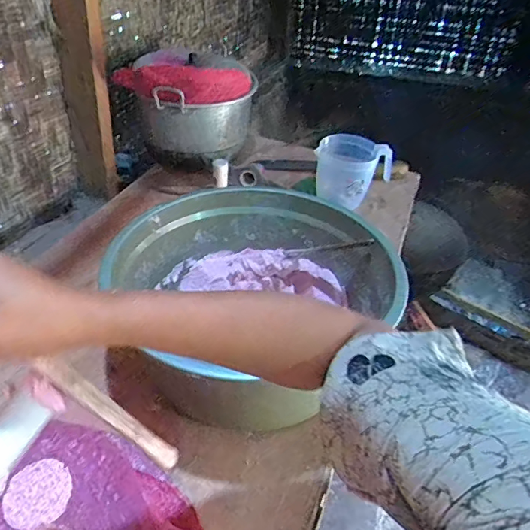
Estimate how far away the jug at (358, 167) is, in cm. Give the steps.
Endpoints: (316, 172), (391, 172)
Actual size ≈ 17.1 cm
Size in pixels = 391 - 316 = 75 px
Focal length ≈ 460 px
Distance from the camera = focal length * actual size / size in pixels = 460 * 17.1 / 75 = 104.9 cm
